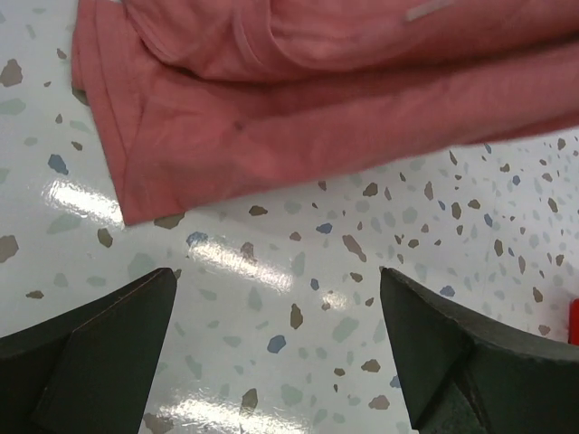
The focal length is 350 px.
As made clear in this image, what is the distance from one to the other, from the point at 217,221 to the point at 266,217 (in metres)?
0.040

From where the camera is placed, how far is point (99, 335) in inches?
3.58

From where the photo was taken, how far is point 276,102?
26.8cm

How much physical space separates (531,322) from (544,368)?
0.416 meters

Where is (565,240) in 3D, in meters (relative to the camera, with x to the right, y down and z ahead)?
(0.346, 0.026, 0.446)

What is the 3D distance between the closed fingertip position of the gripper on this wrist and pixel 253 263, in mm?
130

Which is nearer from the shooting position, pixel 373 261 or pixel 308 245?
pixel 308 245

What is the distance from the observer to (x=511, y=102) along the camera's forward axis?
176 millimetres

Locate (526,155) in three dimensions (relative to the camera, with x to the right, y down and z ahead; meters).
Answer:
(0.298, -0.082, 0.449)

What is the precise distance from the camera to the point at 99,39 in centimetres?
24.9

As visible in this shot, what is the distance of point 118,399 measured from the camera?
100mm

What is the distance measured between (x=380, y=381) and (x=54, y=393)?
0.904 feet

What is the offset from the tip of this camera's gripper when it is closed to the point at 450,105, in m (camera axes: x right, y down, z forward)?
(0.089, -0.084, 0.035)

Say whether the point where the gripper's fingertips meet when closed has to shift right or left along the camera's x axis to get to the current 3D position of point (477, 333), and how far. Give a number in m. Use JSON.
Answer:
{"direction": "right", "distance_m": 0.050}

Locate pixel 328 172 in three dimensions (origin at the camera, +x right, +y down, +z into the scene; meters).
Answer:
(0.021, -0.029, 0.217)

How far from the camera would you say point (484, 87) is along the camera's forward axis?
179 millimetres

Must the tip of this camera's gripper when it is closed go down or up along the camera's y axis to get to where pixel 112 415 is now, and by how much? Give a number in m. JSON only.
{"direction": "down", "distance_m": 0.030}

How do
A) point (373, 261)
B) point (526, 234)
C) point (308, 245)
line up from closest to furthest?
point (308, 245)
point (373, 261)
point (526, 234)

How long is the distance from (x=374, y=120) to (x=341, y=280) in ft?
0.496

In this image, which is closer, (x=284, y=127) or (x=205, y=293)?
(x=284, y=127)

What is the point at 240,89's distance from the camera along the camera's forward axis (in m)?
0.270

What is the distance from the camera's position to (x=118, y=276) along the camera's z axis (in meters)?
0.235

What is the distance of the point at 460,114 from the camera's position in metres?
0.182

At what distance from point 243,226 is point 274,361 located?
0.105 m

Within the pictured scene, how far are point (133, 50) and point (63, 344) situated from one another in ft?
0.772

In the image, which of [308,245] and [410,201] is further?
[410,201]

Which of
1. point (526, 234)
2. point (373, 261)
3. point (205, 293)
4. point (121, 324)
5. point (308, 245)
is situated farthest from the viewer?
point (526, 234)
